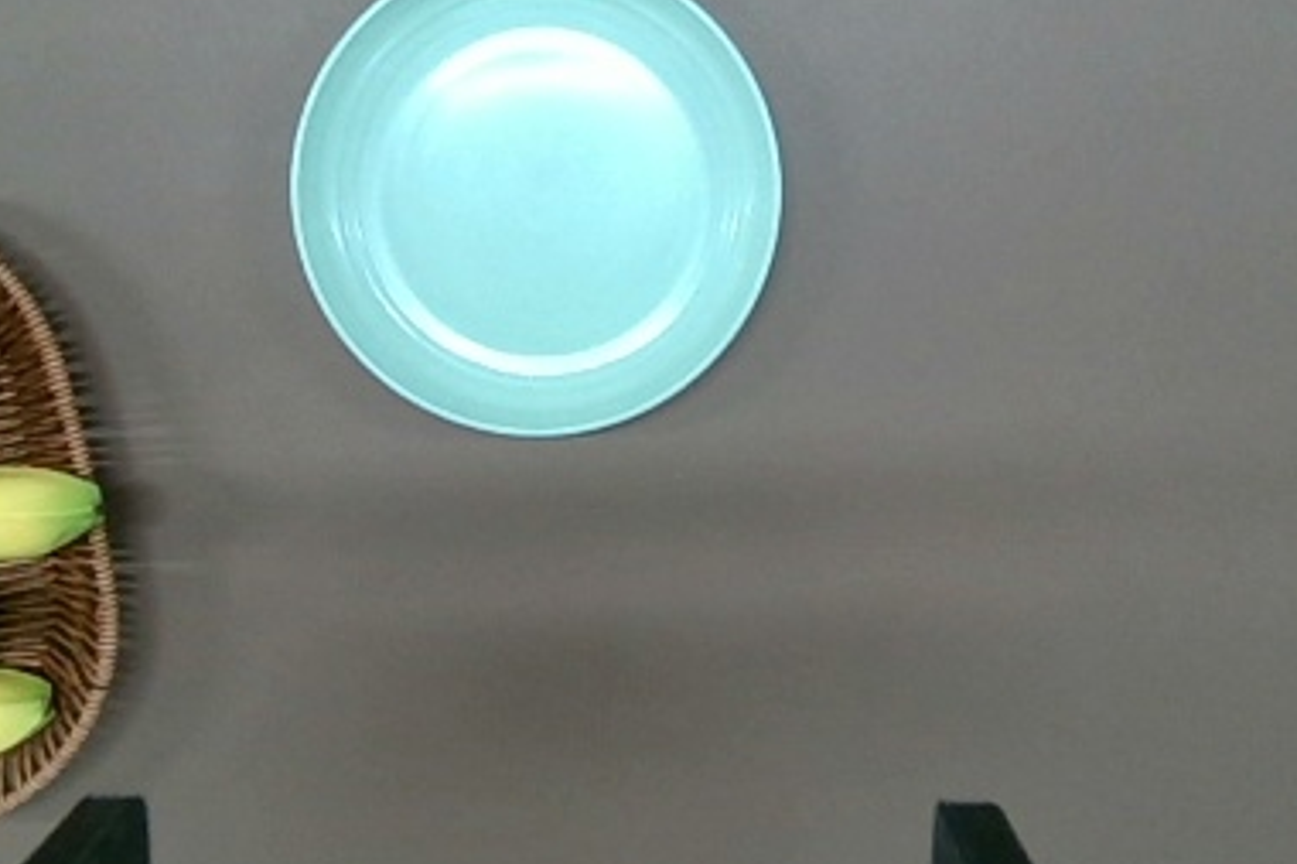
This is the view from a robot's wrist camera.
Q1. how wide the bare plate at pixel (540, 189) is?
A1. Approx. 0.200 metres

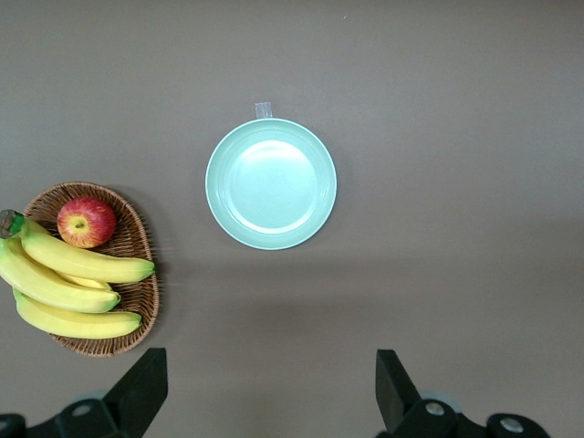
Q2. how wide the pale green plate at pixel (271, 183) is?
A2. Approx. 0.199 metres

